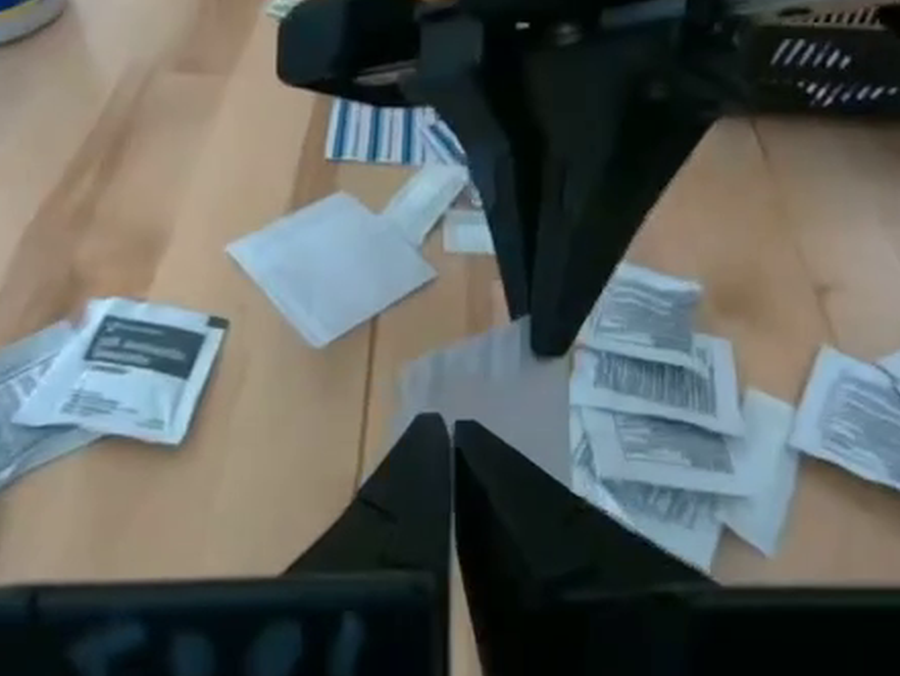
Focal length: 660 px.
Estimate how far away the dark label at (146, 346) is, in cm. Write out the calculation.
True size ≈ 3.6 cm
Edges: (94, 337), (196, 356)
Size in pixels = √((196 - 94)² + (356 - 337)²) = 104 px
Distance = focal length · true size / size in pixels = 660 · 3.6 / 104 = 22.8 cm
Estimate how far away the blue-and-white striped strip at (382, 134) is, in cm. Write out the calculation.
True size ≈ 4.5 cm
Edges: (330, 128), (423, 139)
Size in pixels = √((423 - 330)² + (139 - 128)²) = 94 px
Distance = focal length · true size / size in pixels = 660 · 4.5 / 94 = 31.6 cm
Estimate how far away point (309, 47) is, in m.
0.20
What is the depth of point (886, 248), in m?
0.28
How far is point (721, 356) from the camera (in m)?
0.24
